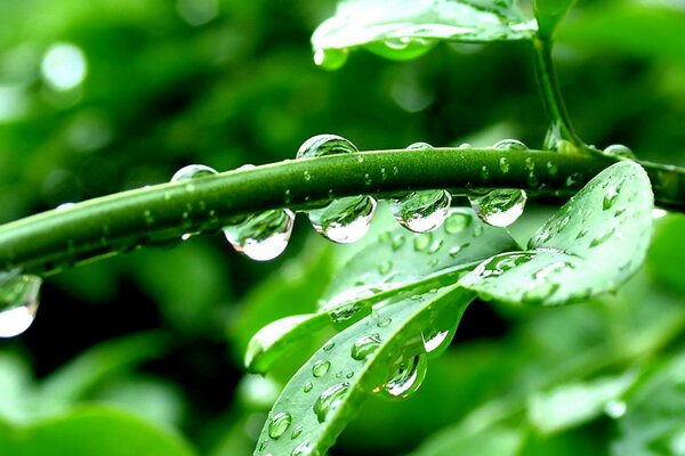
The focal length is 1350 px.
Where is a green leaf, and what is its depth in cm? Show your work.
Position in the image: (577, 245)
Edges: (485, 298), (652, 195)
Size in pixels = √((652 − 485)² + (298 − 195)²) = 196 px
Actual size ≈ 1.3 cm
Depth = focal length × actual size ÷ size in pixels = 1350 × 1.3 ÷ 196 = 9.0 cm
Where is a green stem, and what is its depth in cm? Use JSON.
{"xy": [553, 94], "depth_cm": 10.7}
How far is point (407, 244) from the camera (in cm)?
11.5
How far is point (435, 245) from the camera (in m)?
0.11
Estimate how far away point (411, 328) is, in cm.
9.1
